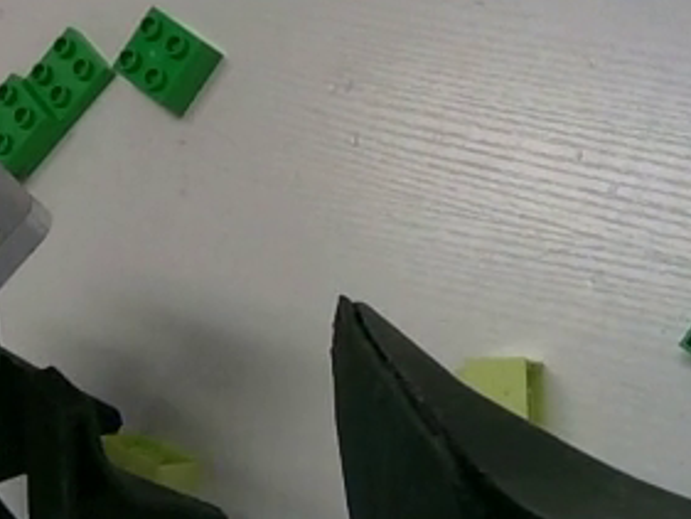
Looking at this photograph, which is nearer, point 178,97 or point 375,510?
point 375,510

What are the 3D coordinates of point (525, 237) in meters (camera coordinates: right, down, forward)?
(0.061, -0.008, 0.349)

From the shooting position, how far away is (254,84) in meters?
0.394

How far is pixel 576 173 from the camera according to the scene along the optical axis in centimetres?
34.6

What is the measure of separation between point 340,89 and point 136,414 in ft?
0.511

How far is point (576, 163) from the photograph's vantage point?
346 millimetres

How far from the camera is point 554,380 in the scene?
1.111ft

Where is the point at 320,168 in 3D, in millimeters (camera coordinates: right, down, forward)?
(-11, -36, 379)

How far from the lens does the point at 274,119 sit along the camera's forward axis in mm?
389

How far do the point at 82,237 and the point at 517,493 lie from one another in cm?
35.8

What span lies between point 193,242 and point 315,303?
6.1 cm

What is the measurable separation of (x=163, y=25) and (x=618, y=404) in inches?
8.87

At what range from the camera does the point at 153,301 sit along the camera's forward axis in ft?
1.304

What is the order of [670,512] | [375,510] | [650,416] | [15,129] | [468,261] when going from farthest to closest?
[15,129], [468,261], [650,416], [375,510], [670,512]

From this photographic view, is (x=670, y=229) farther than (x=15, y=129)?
No

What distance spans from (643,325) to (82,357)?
223mm

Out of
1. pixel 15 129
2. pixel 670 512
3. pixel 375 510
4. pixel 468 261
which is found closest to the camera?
pixel 670 512

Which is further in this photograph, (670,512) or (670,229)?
(670,229)

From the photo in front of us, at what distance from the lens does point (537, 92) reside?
354 millimetres

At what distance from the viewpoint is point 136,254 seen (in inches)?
15.88

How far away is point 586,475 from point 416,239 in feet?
0.902

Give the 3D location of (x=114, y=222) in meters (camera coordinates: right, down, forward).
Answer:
(-0.100, -0.016, 0.409)

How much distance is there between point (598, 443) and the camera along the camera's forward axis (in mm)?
331
